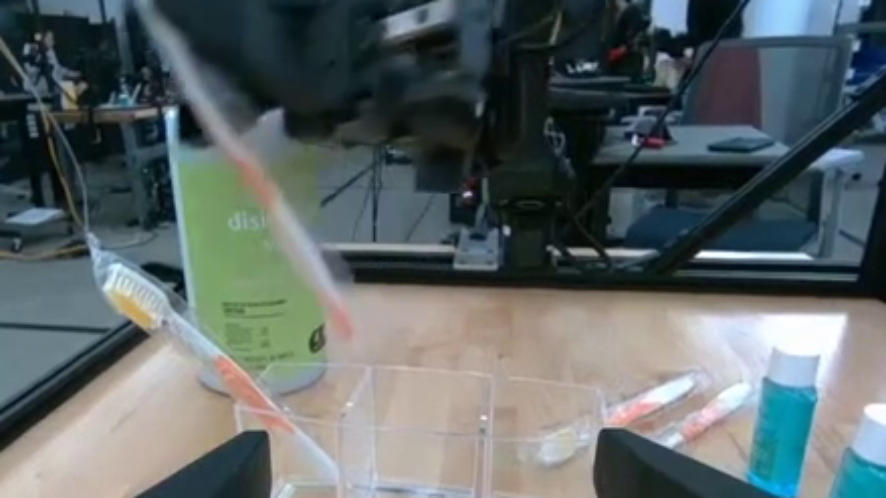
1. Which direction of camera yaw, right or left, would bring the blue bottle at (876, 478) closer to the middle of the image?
right
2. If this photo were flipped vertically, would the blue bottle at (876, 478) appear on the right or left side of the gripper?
right
